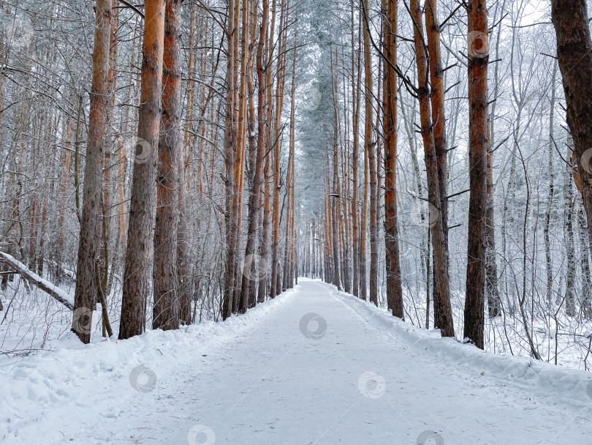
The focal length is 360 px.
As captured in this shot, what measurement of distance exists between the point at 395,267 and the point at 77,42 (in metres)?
8.70

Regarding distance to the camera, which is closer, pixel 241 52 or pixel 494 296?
pixel 494 296

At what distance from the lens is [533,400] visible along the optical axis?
10.4 ft

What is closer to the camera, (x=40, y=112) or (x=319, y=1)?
(x=40, y=112)

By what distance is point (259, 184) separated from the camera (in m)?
11.7

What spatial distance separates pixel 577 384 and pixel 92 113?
6494 mm

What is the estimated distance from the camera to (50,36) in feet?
21.1

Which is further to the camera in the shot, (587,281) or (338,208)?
(338,208)

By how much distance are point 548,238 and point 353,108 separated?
1169cm

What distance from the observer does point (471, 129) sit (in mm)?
5730

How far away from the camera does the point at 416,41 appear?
682cm

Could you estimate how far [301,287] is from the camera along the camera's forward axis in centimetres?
3216

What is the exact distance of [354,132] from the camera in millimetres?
17359

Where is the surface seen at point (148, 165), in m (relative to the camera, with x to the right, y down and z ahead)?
(-2.18, -0.85, 5.35)

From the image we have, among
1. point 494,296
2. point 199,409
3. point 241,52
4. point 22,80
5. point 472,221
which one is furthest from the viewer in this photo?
point 241,52

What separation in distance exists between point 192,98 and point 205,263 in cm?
818

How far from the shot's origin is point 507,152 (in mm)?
15938

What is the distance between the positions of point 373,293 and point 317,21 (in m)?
13.3

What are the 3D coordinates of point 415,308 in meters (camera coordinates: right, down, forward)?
(3.10, 2.23, 9.39)

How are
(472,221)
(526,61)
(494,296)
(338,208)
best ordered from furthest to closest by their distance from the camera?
(338,208) > (526,61) > (494,296) > (472,221)

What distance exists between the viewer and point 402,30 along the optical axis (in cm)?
1527

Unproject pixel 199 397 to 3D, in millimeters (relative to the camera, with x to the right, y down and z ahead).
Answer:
(-906, 1643, 3416)

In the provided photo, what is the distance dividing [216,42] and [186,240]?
14.0 metres
